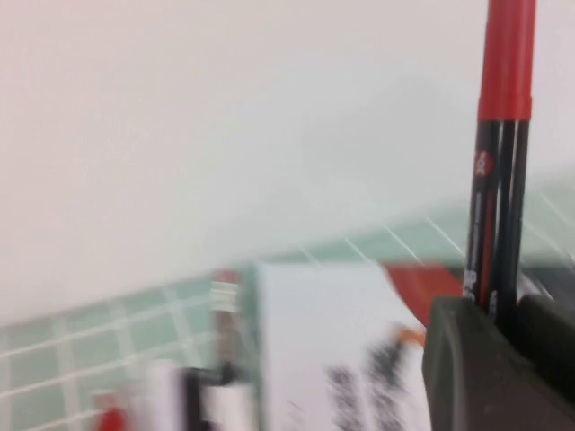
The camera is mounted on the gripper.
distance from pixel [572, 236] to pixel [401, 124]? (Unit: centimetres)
25.0 cm or so.
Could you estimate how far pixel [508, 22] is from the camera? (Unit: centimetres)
I'd say 10.4 cm.
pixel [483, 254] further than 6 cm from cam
Yes.
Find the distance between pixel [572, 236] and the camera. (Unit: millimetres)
The camera is 604 mm from pixel [572, 236].
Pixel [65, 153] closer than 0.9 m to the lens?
Yes.
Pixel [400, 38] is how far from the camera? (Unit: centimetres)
Approximately 46.5 cm.
